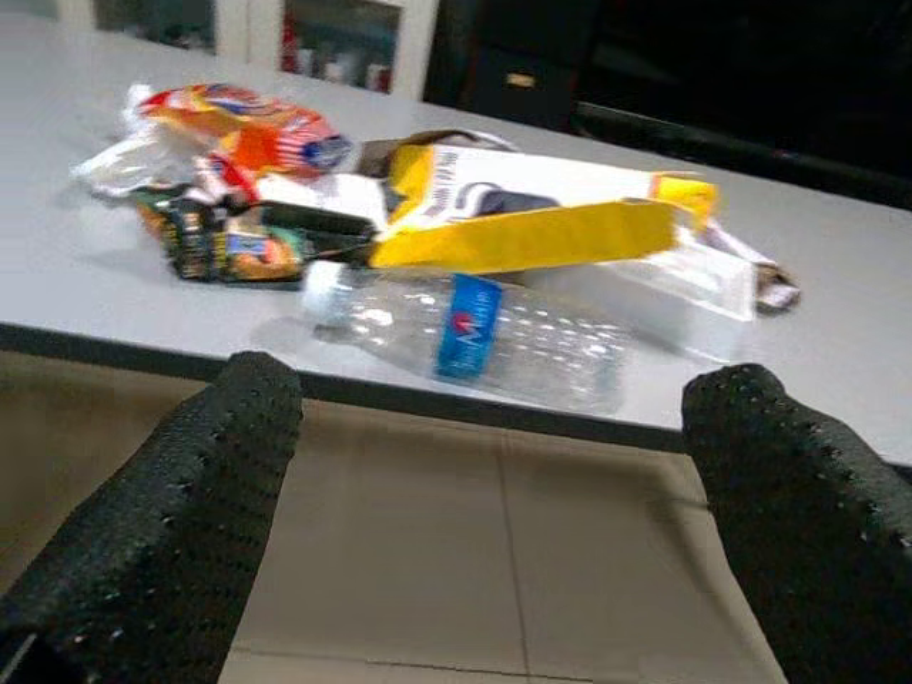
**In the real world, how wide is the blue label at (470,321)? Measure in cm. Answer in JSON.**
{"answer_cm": 2.3}

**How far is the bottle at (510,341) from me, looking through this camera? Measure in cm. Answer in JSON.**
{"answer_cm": 28.3}

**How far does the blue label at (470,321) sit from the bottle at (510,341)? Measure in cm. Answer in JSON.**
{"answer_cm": 3.1}

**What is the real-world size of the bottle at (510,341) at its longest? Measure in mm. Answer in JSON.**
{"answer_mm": 166}

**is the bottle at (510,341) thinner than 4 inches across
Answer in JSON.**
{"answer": true}

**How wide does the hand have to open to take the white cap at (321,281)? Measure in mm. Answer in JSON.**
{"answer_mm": 17}

